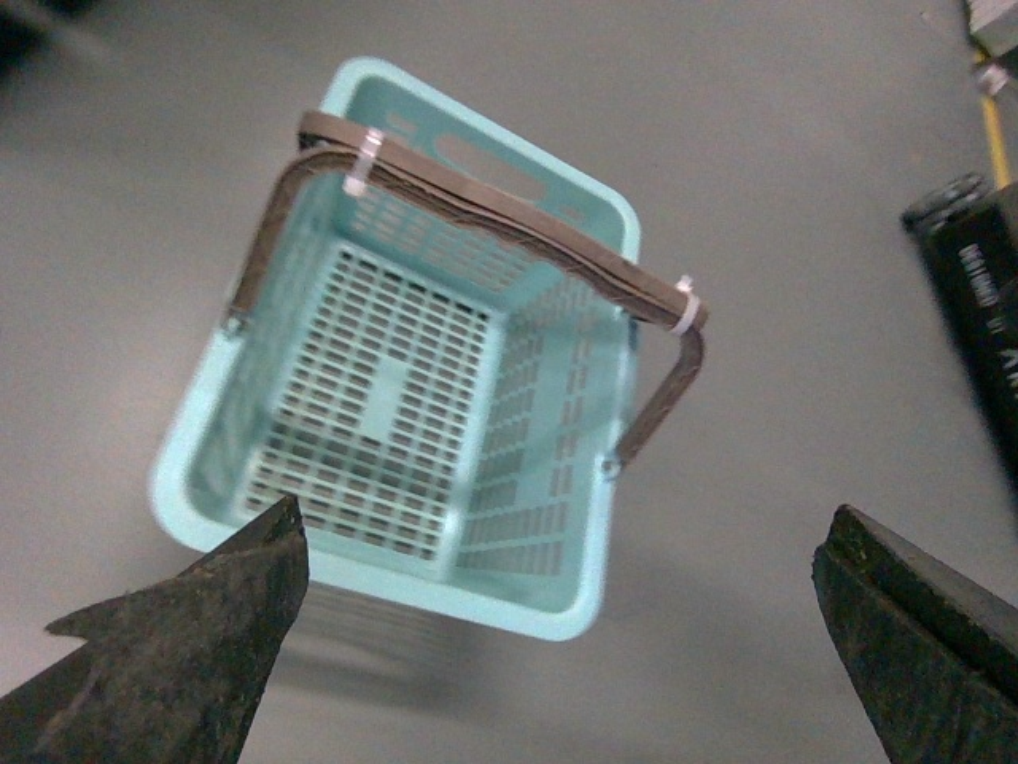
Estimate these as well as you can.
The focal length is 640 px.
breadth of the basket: 28 centimeters
